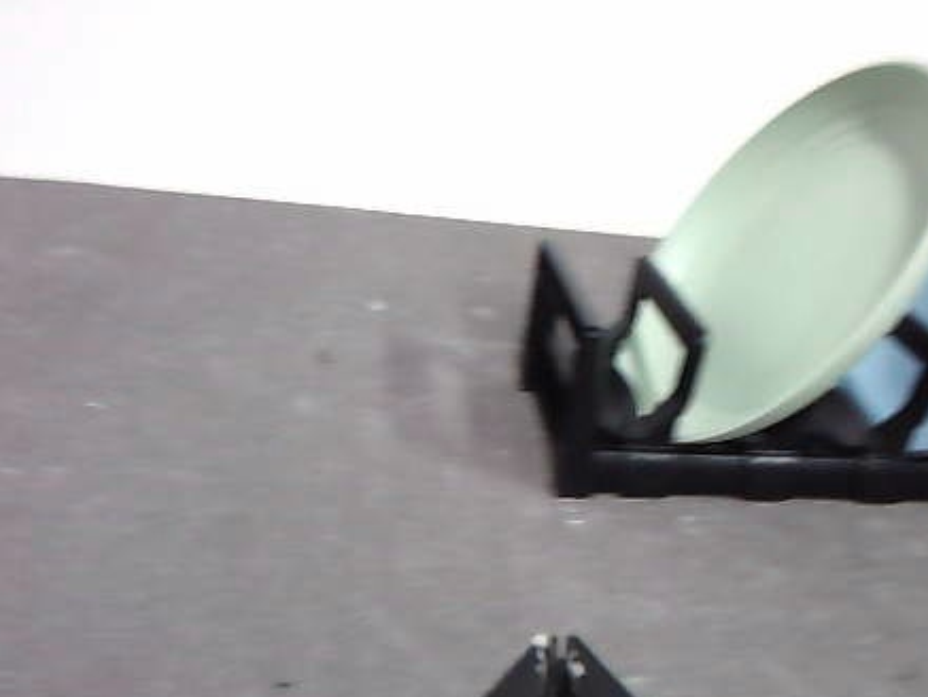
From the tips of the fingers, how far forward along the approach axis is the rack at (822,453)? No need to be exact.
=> About 31 centimetres along the axis.
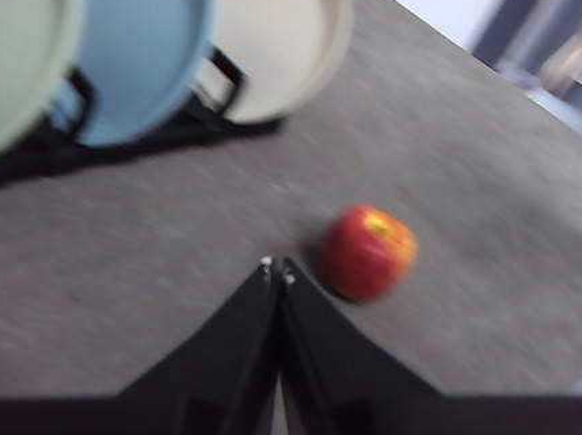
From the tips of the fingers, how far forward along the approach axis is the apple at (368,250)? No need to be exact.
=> About 31 centimetres along the axis.
